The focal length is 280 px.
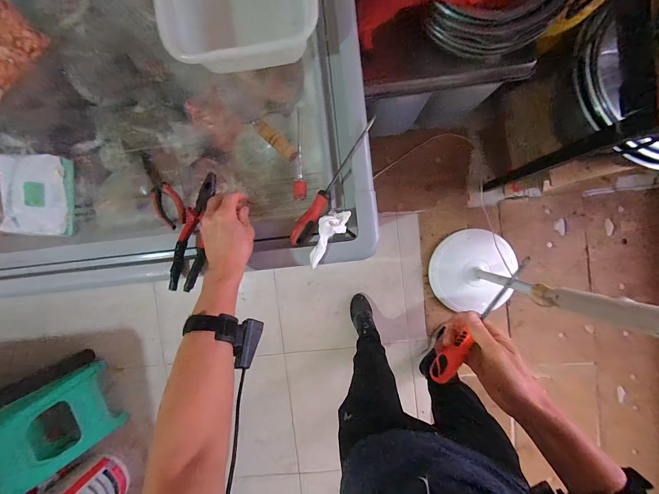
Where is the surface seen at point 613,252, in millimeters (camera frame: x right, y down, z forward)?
(1182, 24, 1165)

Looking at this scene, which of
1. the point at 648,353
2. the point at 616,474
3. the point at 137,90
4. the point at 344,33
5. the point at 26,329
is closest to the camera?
the point at 616,474

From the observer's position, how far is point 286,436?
4.340 ft

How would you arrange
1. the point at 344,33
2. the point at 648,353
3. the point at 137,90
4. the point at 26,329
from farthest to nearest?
1. the point at 648,353
2. the point at 26,329
3. the point at 137,90
4. the point at 344,33

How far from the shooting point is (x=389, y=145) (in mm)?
1207

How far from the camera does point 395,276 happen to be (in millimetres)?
1274

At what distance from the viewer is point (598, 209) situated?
1.160 m

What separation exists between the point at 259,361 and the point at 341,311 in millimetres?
451

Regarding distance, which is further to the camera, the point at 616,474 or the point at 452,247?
the point at 452,247

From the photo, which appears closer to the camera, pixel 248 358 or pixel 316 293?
pixel 248 358

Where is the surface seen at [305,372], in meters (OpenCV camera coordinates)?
(-0.117, 0.615, 1.370)

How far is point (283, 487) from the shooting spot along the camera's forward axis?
1.309m

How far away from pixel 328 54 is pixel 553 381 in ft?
4.916

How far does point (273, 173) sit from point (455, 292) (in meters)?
0.950

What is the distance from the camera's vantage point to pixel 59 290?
3.504ft

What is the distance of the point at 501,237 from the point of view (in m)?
1.185

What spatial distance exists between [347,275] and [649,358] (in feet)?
4.183

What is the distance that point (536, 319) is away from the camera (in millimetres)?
1193

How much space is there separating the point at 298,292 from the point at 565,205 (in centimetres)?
120.2

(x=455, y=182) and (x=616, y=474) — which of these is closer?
(x=616, y=474)

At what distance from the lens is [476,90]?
0.997 metres

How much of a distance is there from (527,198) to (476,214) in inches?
8.94

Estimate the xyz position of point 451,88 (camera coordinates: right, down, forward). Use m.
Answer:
(0.448, -0.582, 1.025)
